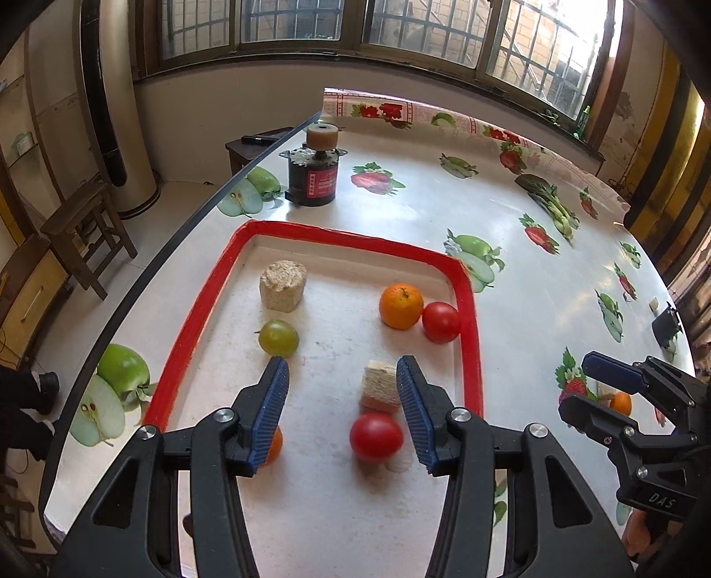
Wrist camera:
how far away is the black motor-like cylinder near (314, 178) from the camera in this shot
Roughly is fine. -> The camera is 27 centimeters from the black motor-like cylinder near (314, 178).
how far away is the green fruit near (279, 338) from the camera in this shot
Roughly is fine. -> The camera is 18 centimeters from the green fruit near (279, 338).
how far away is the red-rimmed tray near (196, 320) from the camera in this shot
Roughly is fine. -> The camera is 17 centimeters from the red-rimmed tray near (196, 320).
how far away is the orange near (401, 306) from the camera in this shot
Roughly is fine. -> The camera is 19 centimeters from the orange near (401, 306).
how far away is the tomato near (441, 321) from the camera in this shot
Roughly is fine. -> The camera is 20 centimeters from the tomato near (441, 321).
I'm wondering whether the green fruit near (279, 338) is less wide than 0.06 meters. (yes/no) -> Yes.
